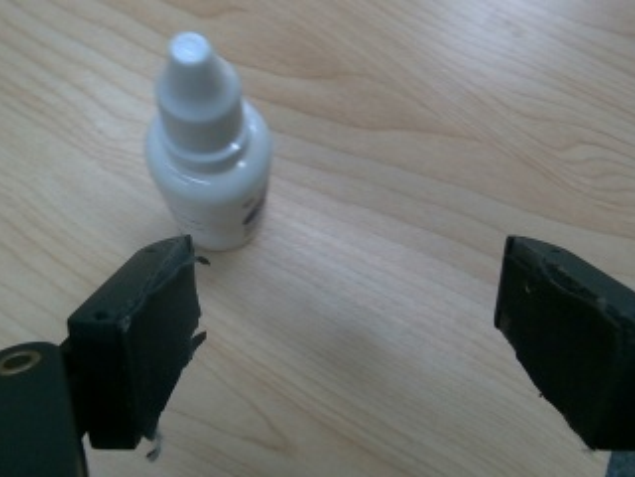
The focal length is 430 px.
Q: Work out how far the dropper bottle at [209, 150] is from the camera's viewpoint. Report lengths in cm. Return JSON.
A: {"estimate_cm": 8.8}
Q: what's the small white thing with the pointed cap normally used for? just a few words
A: holding and dispensing liquid drops
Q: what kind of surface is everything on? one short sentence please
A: it's a light surface with a wood grain pattern.
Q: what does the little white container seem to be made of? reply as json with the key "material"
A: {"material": "plastic"}
